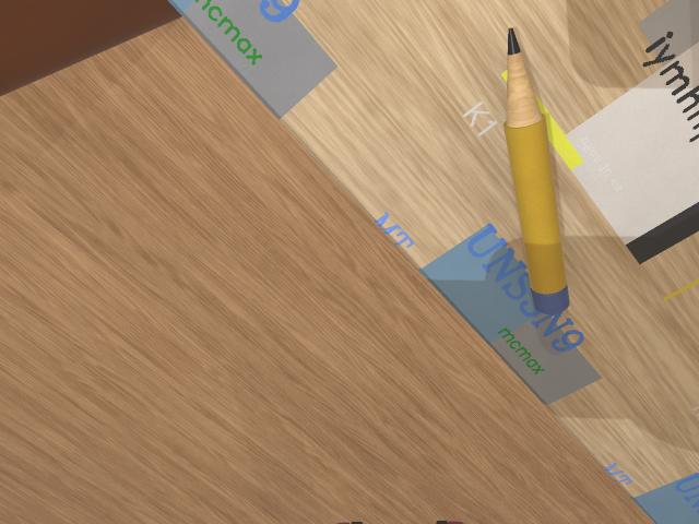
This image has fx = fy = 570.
the marker at <534, 187> distance from lens:
19.1 cm
measured depth of the spot at pixel <70, 481>:
142.5 cm
deeper of the spot at pixel <627, 84> and the spot at pixel <97, 282>:
the spot at pixel <97, 282>
depth of the spot at pixel <414, 226>:
21.7 cm
the spot at pixel <311, 206> distance to camera:
98.2 cm
the spot at pixel <397, 353> distance from lens:
113.3 cm
